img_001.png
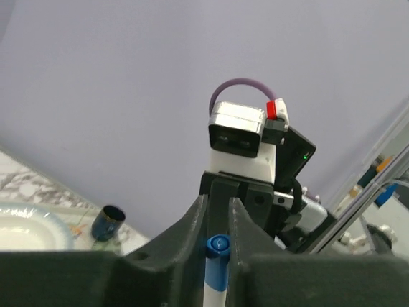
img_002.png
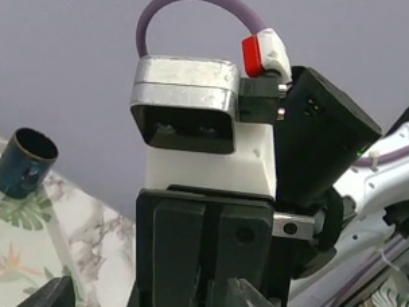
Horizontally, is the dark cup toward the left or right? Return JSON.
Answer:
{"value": "left"}
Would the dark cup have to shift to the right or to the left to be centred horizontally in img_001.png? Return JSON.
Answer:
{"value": "right"}
